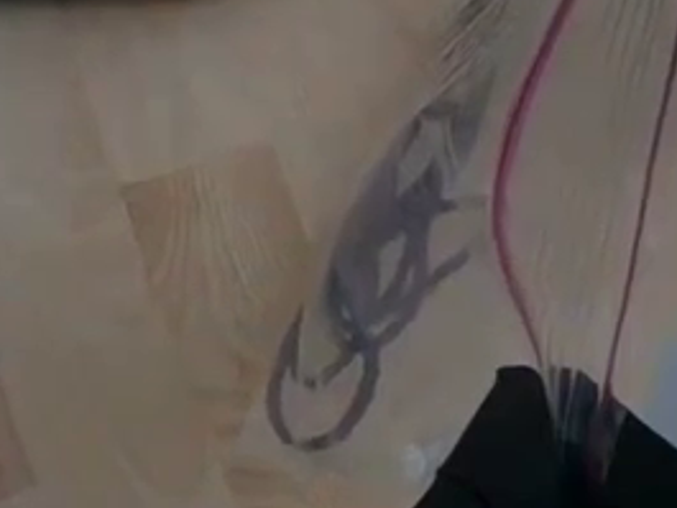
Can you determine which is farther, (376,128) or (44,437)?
(376,128)

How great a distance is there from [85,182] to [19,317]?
39 mm

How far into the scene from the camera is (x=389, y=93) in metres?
0.250

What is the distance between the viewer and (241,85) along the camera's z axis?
0.244 m

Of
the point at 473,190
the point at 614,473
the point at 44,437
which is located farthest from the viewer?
the point at 473,190

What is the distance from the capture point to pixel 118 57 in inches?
9.43

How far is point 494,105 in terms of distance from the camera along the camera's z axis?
0.829 ft

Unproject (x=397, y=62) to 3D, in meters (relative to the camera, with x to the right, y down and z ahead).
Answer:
(0.019, -0.058, 0.251)

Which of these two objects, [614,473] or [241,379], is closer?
[614,473]

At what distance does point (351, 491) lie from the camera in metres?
0.236

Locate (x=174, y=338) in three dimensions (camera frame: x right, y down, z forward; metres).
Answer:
(-0.043, 0.023, 0.234)

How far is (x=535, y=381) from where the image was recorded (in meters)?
0.098

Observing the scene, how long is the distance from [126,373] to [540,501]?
179mm

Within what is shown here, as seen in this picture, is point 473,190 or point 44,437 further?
point 473,190

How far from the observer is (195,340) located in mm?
235

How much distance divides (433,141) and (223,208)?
0.064 metres

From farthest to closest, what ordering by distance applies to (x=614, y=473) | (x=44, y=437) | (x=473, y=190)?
(x=473, y=190), (x=44, y=437), (x=614, y=473)

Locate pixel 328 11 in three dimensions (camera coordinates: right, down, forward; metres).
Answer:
(-0.002, -0.072, 0.250)

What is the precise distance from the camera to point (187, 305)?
9.27 inches

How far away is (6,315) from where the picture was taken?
22.9cm

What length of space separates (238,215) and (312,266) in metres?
0.025
